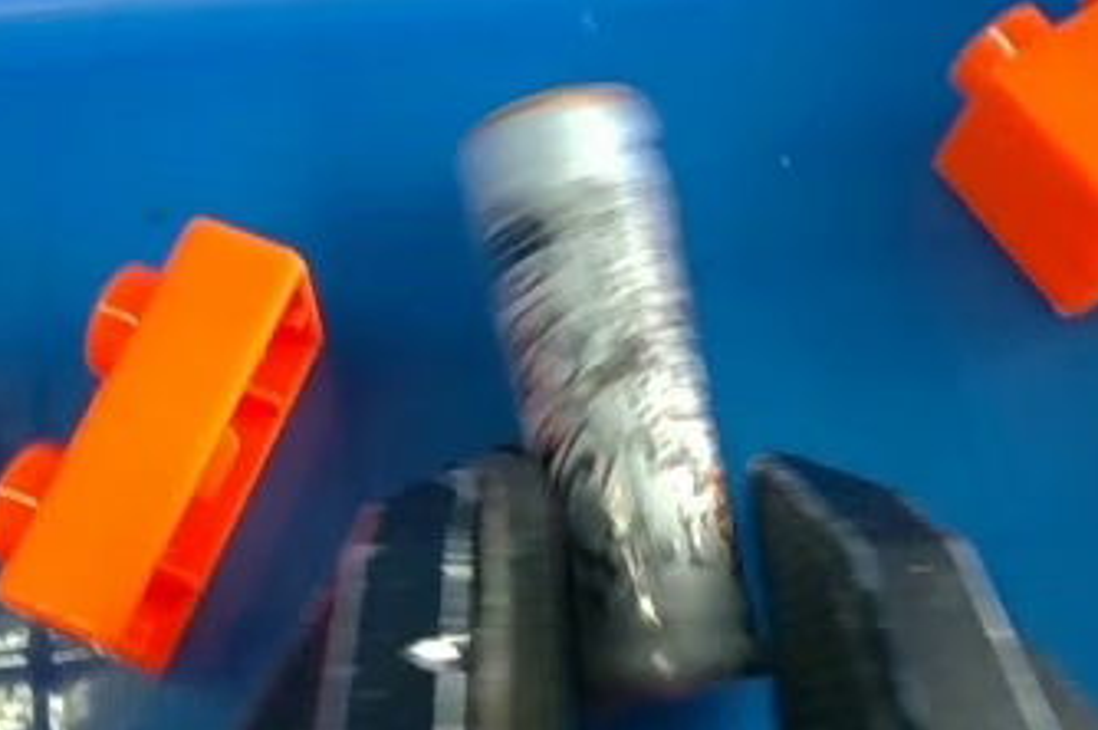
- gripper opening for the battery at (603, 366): 0.014 m.
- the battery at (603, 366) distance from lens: 0.093 m.
